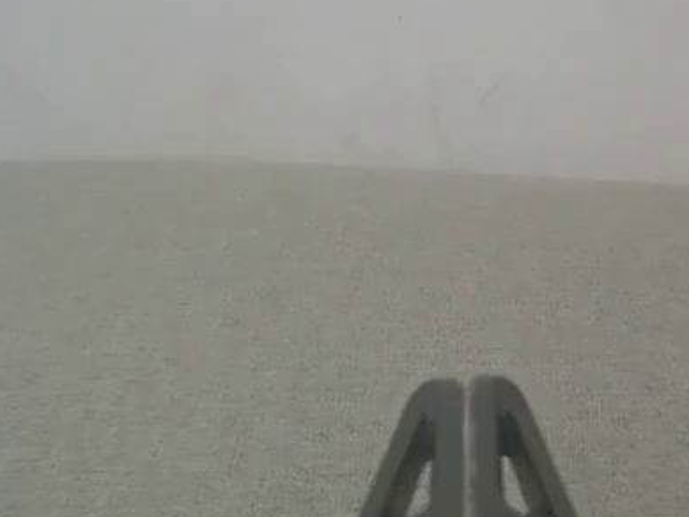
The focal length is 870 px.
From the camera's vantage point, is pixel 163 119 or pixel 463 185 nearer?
pixel 463 185

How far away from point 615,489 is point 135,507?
13.4cm

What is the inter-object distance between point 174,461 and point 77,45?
42.1cm

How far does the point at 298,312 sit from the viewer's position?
1.083ft

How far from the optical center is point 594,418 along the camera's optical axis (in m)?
0.26

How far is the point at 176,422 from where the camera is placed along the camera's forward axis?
0.931 ft

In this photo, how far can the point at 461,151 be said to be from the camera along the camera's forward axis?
0.61m

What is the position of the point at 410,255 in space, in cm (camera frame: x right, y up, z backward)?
(2.7, 0.1, -36.3)

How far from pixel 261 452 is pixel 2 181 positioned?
11.33 inches

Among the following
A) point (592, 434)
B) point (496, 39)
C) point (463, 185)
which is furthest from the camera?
point (496, 39)

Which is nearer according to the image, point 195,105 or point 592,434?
point 592,434

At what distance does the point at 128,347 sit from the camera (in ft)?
1.06

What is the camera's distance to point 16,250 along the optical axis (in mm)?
402

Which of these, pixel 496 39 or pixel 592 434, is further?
pixel 496 39

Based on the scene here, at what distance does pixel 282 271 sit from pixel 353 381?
80mm

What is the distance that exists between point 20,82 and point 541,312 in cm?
45.4

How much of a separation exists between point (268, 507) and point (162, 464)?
0.04m

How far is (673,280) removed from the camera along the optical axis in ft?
1.10

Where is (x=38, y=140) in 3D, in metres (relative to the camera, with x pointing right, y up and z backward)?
(-0.212, 0.082, -0.661)

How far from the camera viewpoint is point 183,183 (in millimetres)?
455

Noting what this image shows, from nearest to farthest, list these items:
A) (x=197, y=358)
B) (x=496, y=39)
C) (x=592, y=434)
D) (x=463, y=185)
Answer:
(x=592, y=434)
(x=197, y=358)
(x=463, y=185)
(x=496, y=39)

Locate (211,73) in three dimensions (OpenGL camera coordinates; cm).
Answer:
(-8.7, 12.3, -61.3)

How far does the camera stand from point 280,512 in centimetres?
24.5
